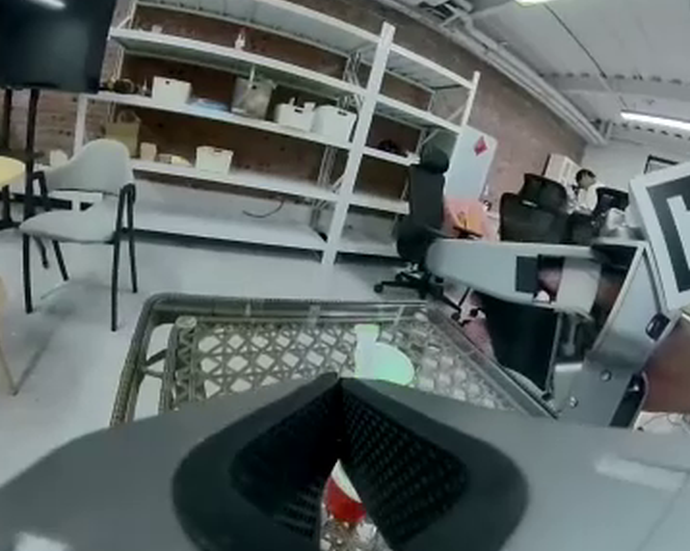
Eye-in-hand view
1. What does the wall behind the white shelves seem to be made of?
Brick
2. Give the depth of the shelves @ (278, 122) relative to the camera.
About 1.80 m
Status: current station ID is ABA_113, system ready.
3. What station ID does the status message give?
The station ID is ABA_113.
4. Can you tell how much farther the camera is from point (218, 14) than from the spot @ (340, 494)?
About 1.45 m
5. Does point (577, 147) fall at a range of less than 2 m from the camera? Reply YES or NO.
NO
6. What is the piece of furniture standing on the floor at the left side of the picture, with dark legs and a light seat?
A chair
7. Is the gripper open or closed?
Nearly closed, with the tips together
